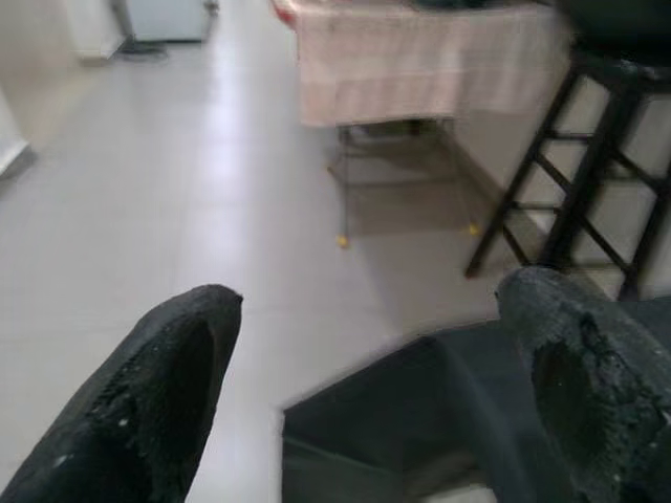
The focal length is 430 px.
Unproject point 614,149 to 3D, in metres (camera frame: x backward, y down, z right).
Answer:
(-0.770, -0.184, 0.509)

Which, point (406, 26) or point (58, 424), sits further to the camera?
point (406, 26)

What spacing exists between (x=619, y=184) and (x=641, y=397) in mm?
997

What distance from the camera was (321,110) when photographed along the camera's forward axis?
90.3cm

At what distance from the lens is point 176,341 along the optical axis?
7.2cm

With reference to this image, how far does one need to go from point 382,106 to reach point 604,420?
0.912 meters

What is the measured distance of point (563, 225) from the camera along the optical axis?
2.705 feet

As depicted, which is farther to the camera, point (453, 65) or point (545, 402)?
point (453, 65)

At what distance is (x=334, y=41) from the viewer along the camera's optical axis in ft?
2.677

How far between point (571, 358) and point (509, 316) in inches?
0.90

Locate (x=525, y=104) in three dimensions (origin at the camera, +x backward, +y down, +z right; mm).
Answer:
(-952, -328, 428)

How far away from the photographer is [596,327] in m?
0.070

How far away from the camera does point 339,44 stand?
821 millimetres

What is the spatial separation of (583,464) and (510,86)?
997 millimetres

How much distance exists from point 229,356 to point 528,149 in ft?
3.204

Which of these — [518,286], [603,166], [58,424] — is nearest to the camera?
[58,424]

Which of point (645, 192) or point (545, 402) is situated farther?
point (645, 192)

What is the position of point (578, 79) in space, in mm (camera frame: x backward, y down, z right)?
(-801, -325, 460)

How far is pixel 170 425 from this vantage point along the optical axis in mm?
68

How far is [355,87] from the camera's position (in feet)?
2.883

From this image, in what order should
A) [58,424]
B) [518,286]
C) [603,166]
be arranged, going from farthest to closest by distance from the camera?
[603,166] → [518,286] → [58,424]

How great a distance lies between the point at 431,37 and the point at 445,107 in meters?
0.153

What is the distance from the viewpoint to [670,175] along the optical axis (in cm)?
80.0
